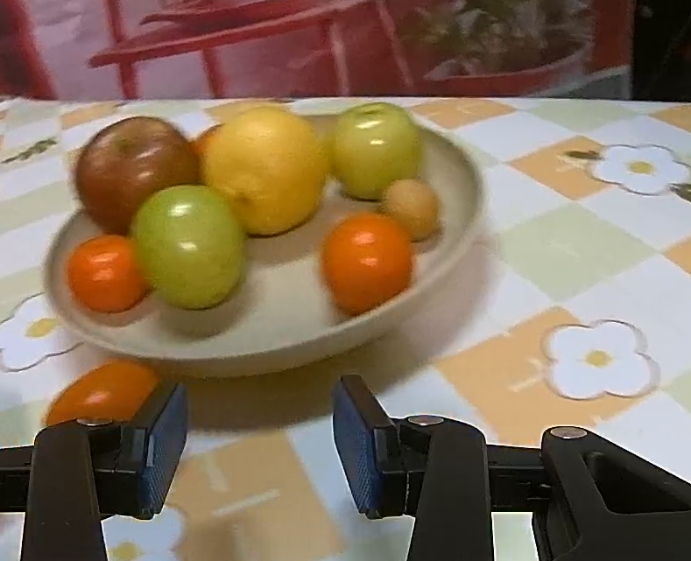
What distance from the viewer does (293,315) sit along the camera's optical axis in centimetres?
25.4

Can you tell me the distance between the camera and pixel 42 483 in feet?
0.255

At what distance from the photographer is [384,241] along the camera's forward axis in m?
0.232

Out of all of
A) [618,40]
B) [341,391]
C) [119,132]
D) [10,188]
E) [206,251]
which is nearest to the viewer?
[341,391]

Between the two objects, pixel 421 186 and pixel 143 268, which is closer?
pixel 143 268

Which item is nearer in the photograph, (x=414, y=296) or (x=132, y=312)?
(x=414, y=296)

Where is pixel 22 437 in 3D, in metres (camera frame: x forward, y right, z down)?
(0.222, -0.120, 0.061)

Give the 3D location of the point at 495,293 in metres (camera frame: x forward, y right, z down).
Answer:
(0.252, 0.059, 0.006)

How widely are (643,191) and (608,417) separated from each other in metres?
0.145

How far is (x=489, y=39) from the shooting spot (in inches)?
40.95

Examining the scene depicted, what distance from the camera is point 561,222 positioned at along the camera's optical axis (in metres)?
0.284

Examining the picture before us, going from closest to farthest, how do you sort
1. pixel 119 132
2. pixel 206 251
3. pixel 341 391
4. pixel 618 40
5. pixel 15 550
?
pixel 341 391 < pixel 15 550 < pixel 206 251 < pixel 119 132 < pixel 618 40

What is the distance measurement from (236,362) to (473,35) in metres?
0.962

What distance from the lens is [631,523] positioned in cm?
6.7

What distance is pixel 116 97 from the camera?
0.882 metres

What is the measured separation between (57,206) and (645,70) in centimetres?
122.0

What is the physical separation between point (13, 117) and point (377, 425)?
1.933 feet

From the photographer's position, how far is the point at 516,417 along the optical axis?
201mm

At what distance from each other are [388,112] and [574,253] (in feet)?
0.354

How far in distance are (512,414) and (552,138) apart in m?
0.206

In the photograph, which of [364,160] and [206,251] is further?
[364,160]

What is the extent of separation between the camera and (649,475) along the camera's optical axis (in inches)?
3.22

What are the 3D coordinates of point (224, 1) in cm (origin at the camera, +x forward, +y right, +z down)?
(86.2, -16.5, -39.7)
